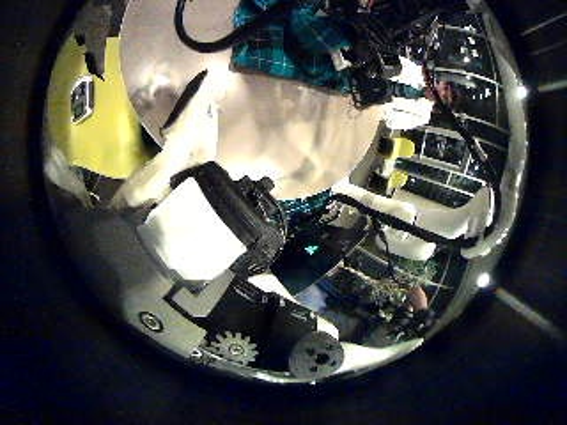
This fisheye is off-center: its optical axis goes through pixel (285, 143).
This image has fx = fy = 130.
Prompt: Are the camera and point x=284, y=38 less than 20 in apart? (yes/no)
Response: Yes

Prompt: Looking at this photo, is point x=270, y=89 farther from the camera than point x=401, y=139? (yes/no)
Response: No

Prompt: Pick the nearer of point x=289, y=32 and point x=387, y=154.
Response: Point x=289, y=32 is nearer the lens.

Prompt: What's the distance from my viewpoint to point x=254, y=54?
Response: Its depth is about 6.8 in.

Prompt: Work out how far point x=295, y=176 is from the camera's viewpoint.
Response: 11.2 in, roughly.

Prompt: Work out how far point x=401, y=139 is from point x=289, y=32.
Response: My estimate is 132.5 in.

